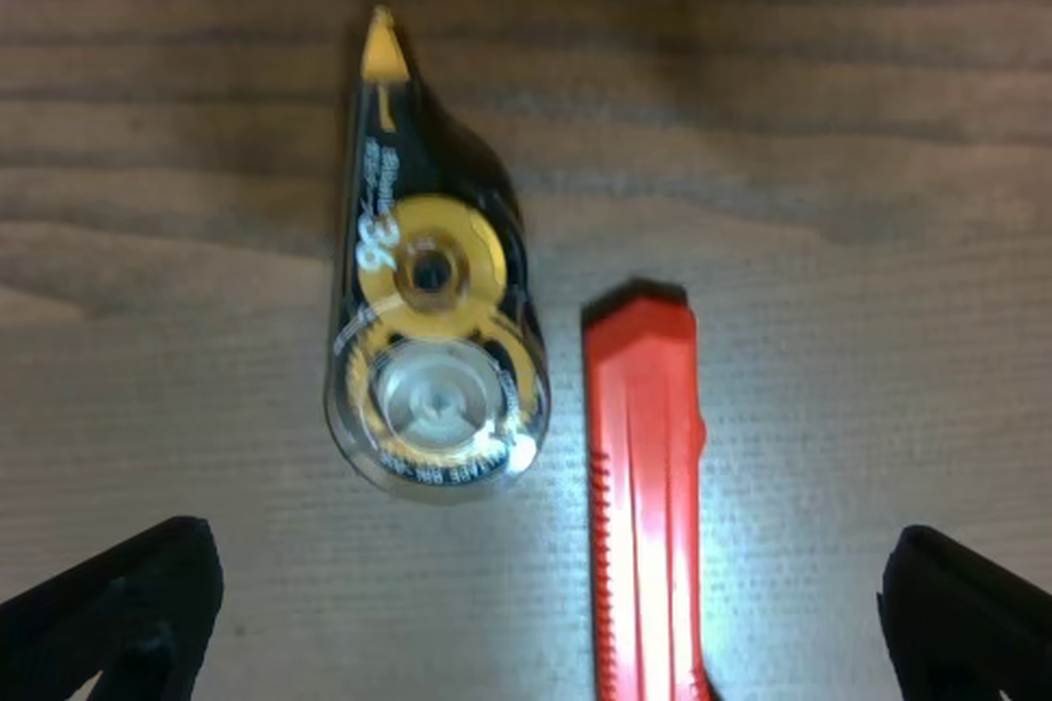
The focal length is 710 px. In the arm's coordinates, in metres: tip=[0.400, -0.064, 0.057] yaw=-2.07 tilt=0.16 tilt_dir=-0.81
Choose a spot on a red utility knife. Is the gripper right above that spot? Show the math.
Red utility knife: pixel (640, 341)
Going straight down, the gripper lands at: (529, 389)
Gap right in the picture ≈ 0.023 m
Gap up in the picture ≈ 0.010 m
Picture right, in the arm's axes = (cos(yaw), sin(yaw)) = (cos(-2.07), sin(-2.07)) = (-0.479, -0.878)
Picture up, in the arm's axes = (-sin(yaw), cos(yaw)) = (0.878, -0.479)
Move = gap right × picture right + gap up × picture up = 0.023 × (-0.479, -0.878) + 0.010 × (0.878, -0.479) = (-0.002, -0.025) m
Goal = tip + move = (0.400, -0.064) + (-0.002, -0.025) = (0.398, -0.089) m
Length of the move = √((-0.002)² + (-0.025)²) = 0.025 m
Lined up (within 0.02 m)? 0.025 ≥ 0.02, so no
